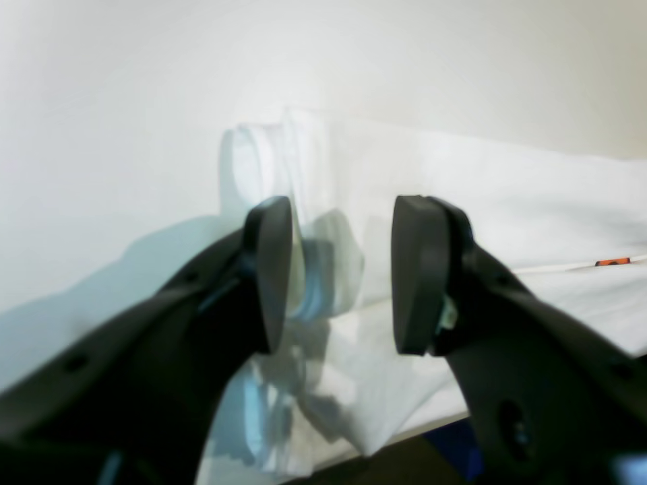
1. Compare the depth of the point at (369, 116) and the t-shirt at pixel (524, 203); which is closer to the camera?
point at (369, 116)
2. is the point at (432, 63) closer than 8 centimeters to the camera
Return a boolean.
false
3. Kindly provide the distance between the point at (294, 84) and the t-shirt at pixel (524, 203). I need it in cm. Just the number.
15.6
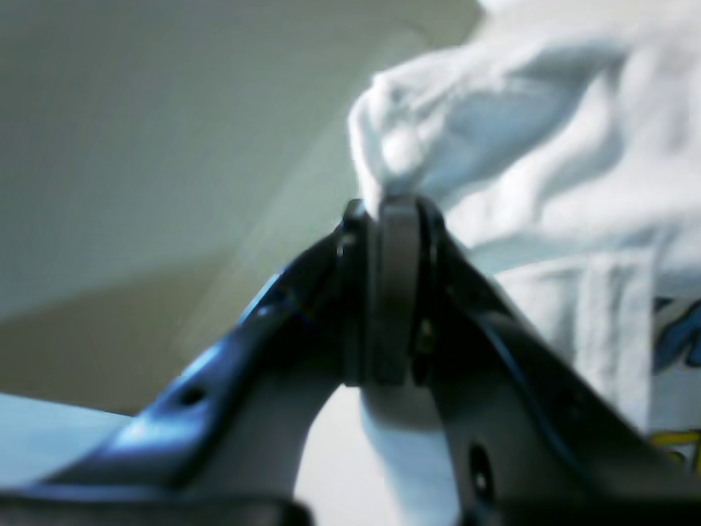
4. Compare the depth of the point at (255, 168) and the point at (79, 156); which is closer to the camera?
point at (79, 156)
5. is the point at (231, 35) closer than 100 centimeters to the camera
Return a boolean.
true
6. Kindly provide the distance between the point at (255, 168) and the point at (231, 35). I need it in cm. Just the number.
15.0
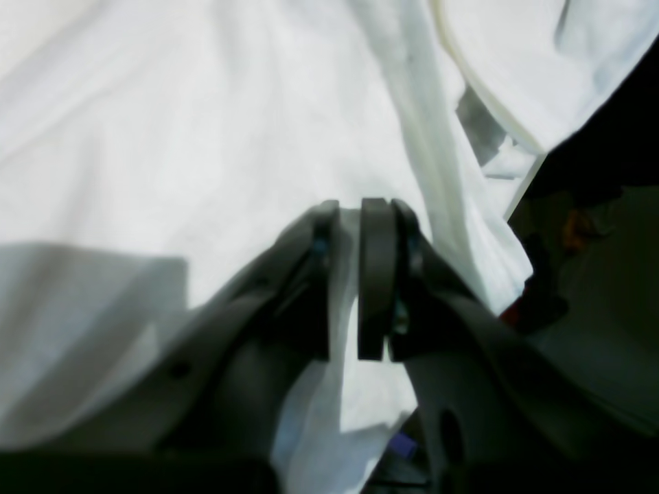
7. Compare the depth of the point at (249, 97) and the point at (164, 383); which is closer to the camera?
point at (164, 383)
8. is the t-shirt at pixel (158, 138) closer than 4 centimeters to the camera
Return a boolean.
false
9. Kindly provide the distance between the point at (164, 383) and the t-shirt at pixel (158, 138). I need it in cm. Just the number.
6.7
